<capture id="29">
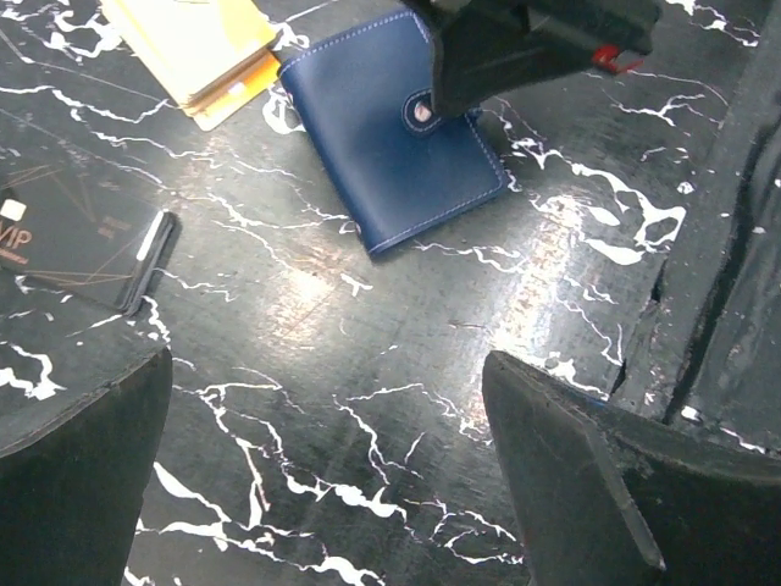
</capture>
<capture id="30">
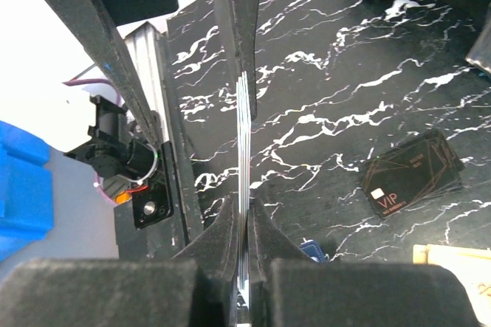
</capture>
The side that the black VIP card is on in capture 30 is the right.
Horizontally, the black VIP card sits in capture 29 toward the left.
